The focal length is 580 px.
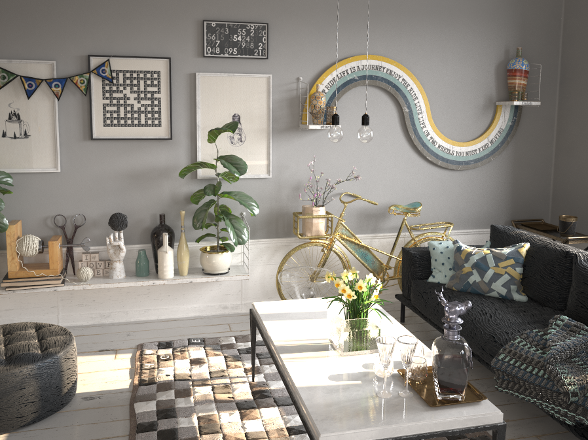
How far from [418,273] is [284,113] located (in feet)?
5.25

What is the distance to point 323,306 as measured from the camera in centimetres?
333

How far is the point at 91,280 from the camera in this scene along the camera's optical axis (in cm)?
422

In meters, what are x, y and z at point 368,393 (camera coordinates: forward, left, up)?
(2.32, -0.30, -0.68)

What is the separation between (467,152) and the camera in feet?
16.1

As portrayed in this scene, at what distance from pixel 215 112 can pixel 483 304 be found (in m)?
2.35

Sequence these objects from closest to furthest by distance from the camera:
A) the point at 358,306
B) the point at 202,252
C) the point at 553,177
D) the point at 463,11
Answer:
the point at 358,306
the point at 202,252
the point at 463,11
the point at 553,177

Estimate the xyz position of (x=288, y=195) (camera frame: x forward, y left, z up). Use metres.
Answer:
(4.65, 0.04, 0.20)

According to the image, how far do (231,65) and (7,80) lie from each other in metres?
1.56

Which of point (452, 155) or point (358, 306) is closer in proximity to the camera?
point (358, 306)

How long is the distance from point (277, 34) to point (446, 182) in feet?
6.22

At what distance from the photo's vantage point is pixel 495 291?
12.4 feet

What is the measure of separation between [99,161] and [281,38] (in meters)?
1.66

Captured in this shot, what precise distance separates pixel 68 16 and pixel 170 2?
2.36ft

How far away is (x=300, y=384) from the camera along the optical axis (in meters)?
2.40

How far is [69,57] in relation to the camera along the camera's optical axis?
4089 millimetres

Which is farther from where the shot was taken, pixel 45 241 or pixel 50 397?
pixel 45 241

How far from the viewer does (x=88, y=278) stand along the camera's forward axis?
416cm

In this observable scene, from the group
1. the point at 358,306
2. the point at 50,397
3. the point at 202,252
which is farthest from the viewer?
the point at 202,252

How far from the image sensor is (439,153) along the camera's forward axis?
15.9 ft

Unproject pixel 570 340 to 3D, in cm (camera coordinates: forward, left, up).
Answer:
(291, -138, -60)

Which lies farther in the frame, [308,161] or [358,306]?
[308,161]

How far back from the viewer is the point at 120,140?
428 centimetres
